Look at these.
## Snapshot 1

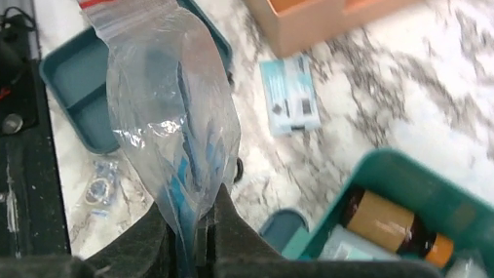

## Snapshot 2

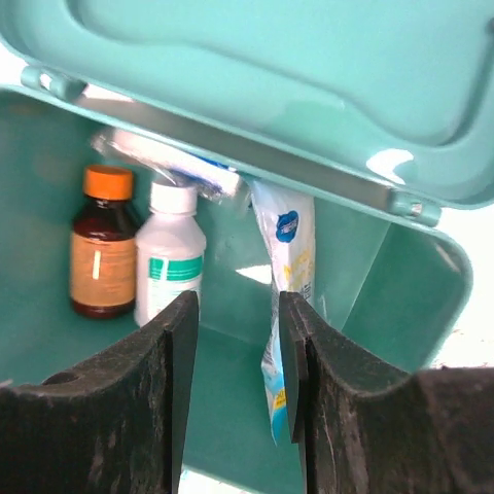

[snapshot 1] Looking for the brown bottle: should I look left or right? right
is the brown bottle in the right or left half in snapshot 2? left
